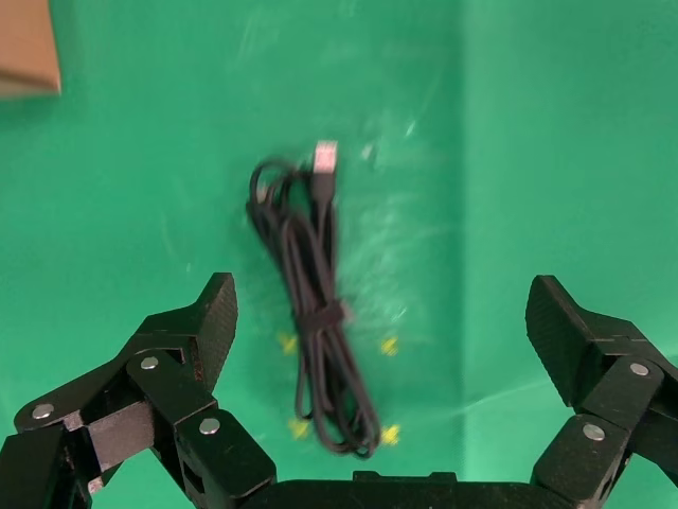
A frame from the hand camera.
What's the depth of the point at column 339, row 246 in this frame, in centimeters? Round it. 29 cm
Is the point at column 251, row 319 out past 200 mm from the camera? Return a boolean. true
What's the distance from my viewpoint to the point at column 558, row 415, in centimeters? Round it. 29 cm
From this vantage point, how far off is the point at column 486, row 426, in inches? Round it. 12 in
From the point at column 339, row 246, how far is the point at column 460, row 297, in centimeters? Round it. 8 cm
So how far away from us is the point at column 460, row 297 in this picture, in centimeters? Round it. 29 cm
